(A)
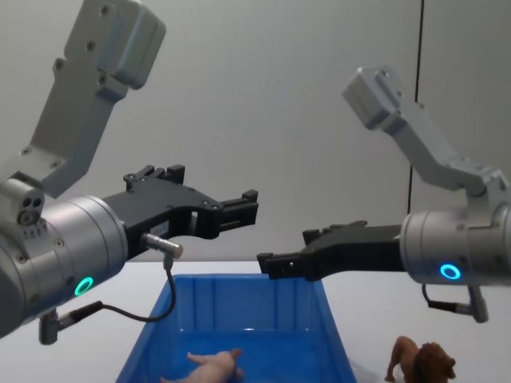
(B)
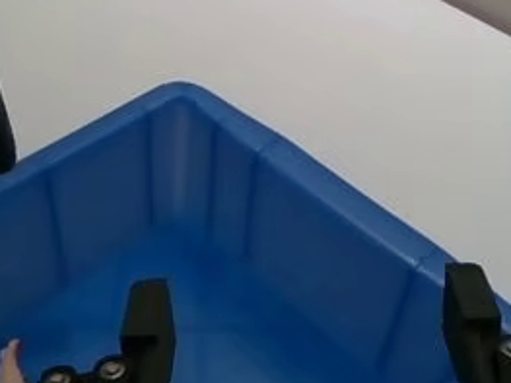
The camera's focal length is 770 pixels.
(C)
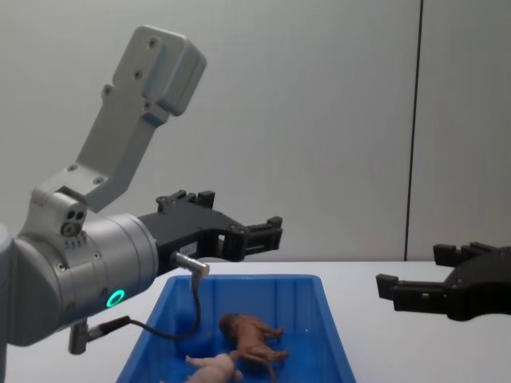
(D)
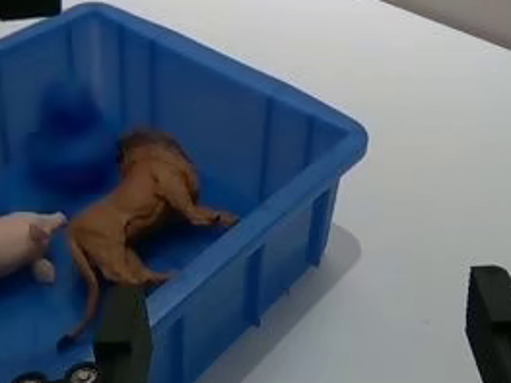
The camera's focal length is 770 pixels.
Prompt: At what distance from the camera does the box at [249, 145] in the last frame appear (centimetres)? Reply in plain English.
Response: I'd say 37.5 centimeters.

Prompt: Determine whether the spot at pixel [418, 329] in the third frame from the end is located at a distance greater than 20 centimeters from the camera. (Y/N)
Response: Y

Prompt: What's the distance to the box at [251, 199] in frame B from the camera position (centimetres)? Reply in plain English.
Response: Approximately 30.6 centimeters.

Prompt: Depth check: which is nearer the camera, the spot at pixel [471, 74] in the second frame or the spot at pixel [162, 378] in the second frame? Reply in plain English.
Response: The spot at pixel [162, 378] in the second frame, it seems.

